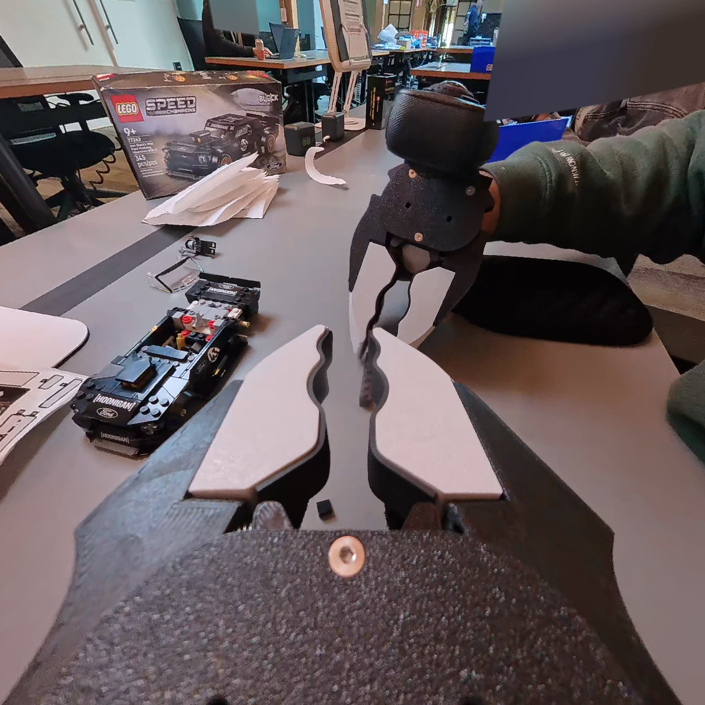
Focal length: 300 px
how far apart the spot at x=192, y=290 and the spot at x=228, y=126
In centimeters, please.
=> Around 38.9 cm.
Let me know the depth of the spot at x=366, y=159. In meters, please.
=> Around 0.708 m.
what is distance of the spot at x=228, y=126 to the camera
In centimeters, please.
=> Around 49.3 cm.
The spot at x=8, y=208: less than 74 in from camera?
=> Yep.
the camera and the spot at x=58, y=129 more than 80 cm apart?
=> Yep.
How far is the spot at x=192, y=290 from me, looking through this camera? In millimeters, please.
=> Around 276 mm.
